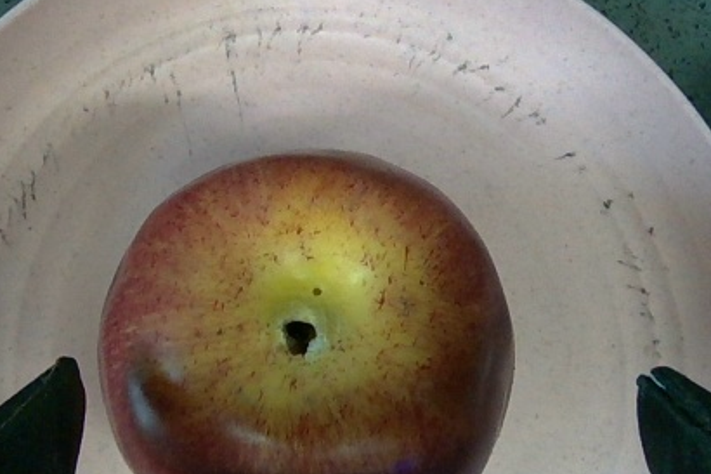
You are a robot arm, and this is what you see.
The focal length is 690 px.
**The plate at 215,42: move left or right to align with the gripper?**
right

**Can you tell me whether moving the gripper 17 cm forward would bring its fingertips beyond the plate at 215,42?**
Yes.

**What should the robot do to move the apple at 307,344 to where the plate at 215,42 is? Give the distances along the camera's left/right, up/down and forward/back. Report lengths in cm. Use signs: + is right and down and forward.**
[-2.4, -7.1, +8.2]

